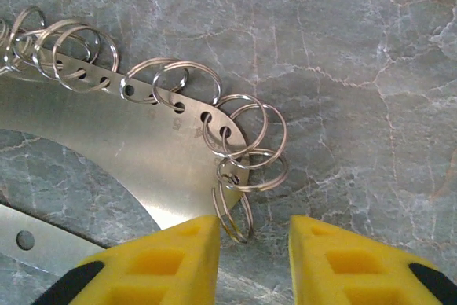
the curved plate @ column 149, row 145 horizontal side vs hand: left
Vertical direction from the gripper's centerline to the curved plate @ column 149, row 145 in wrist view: up
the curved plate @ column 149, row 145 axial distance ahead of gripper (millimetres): 28
